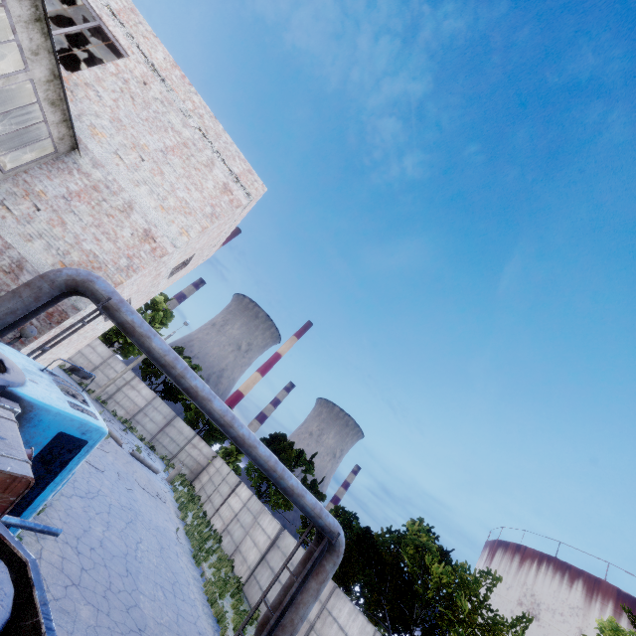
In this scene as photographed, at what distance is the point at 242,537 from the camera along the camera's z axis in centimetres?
2172

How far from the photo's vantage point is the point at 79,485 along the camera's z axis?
12641mm

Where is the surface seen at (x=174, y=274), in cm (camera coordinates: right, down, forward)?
(-777, -234, 1720)

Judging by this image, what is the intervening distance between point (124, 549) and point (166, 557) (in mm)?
3024

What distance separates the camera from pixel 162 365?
866 centimetres

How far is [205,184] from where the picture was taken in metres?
11.9

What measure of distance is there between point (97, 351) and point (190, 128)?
87.1 feet

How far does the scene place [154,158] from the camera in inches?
436

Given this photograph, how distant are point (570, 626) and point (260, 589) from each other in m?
66.7

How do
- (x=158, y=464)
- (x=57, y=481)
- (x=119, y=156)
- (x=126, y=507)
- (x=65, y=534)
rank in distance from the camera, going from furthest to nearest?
(x=158, y=464) > (x=126, y=507) > (x=119, y=156) > (x=65, y=534) > (x=57, y=481)

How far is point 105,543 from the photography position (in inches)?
421

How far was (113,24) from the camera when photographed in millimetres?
10844

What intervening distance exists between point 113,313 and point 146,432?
28.7m

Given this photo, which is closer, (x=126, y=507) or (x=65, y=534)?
(x=65, y=534)

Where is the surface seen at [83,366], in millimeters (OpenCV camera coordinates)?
(-21768, 4483, 29578)

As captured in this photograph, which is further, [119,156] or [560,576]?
[560,576]

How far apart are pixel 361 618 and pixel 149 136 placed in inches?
805

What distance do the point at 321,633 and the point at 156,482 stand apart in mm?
14813

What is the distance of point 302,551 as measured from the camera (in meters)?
17.8

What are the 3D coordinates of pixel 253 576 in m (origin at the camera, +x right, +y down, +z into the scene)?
(-3.72, 15.01, 18.44)

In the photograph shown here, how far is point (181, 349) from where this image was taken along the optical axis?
40.1 metres

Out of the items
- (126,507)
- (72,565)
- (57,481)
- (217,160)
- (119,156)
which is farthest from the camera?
(126,507)

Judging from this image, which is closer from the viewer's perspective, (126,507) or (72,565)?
(72,565)
